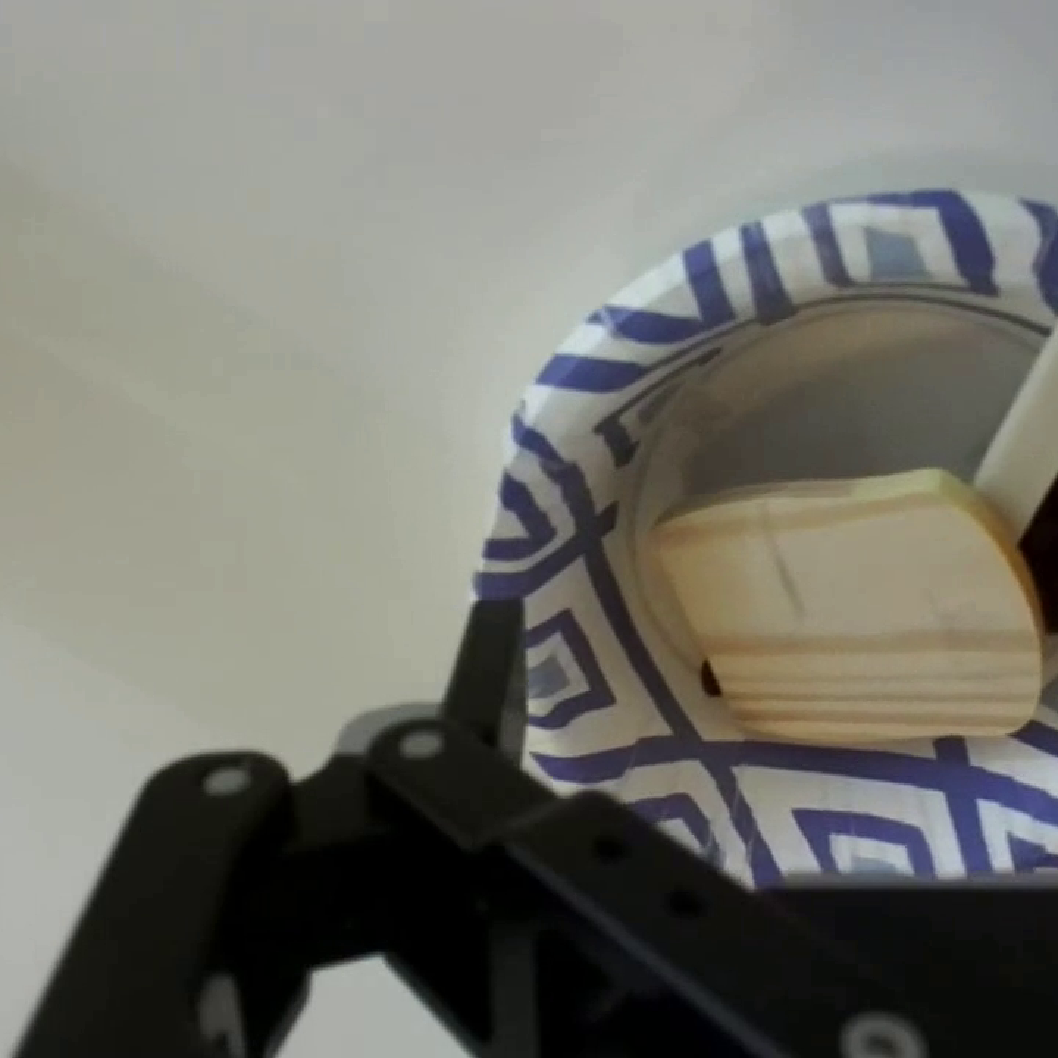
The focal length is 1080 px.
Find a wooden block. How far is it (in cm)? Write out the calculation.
Pixel: (851, 582)
Edges: (691, 628), (1033, 594)
Apparent size = √((1033 − 691)² + (628 − 594)²) = 344 px
Actual size ≈ 6.8 cm
Depth = focal length × actual size ÷ apparent size = 1080 × 6.8 ÷ 344 = 21.3 cm
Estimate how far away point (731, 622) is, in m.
0.22
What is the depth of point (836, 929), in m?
0.09
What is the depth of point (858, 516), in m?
0.19
